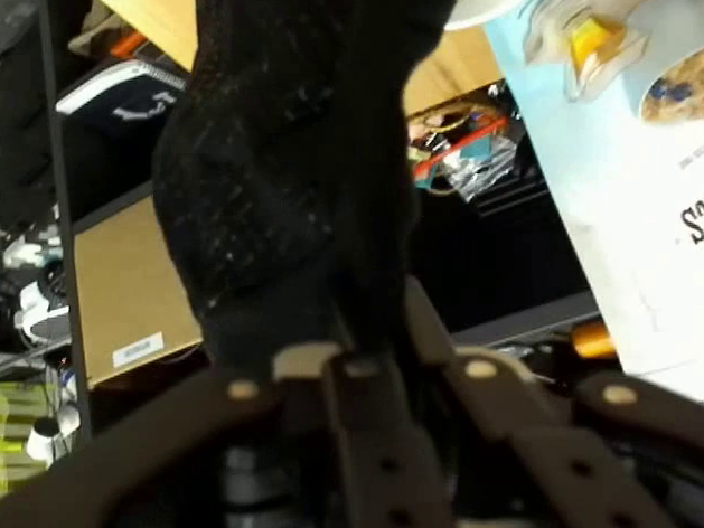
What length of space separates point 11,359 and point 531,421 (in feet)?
13.944

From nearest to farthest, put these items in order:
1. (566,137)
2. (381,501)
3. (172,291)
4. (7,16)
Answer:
(381,501) < (566,137) < (172,291) < (7,16)

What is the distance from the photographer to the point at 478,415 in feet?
0.394

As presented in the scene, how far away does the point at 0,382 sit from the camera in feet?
13.507

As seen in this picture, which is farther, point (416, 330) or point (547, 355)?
point (547, 355)

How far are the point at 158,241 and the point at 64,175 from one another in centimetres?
33.3

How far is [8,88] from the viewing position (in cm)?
201.1

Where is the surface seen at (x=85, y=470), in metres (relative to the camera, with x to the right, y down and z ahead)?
(-0.032, 0.025, 0.097)

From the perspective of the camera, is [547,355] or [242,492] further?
[547,355]

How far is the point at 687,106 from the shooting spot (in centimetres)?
42.1

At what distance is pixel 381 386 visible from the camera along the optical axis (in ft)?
0.406

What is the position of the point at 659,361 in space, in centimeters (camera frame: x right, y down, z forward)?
(14.1, 4.5, 41.2)

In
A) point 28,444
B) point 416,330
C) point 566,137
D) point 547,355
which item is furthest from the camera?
point 28,444

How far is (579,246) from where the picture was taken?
45.4 centimetres

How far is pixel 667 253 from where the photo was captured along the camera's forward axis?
0.416 metres

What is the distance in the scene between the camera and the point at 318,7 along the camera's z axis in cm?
16.1

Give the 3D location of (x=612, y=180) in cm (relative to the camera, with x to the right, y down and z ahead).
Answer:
(13.0, -4.3, 44.0)

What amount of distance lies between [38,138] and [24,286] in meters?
1.527

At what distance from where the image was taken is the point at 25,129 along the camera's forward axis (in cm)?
192.4

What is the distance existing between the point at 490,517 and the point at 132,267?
129.7cm

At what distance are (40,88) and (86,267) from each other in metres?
0.684

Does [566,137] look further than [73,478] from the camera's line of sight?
Yes

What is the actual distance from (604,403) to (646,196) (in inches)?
12.74
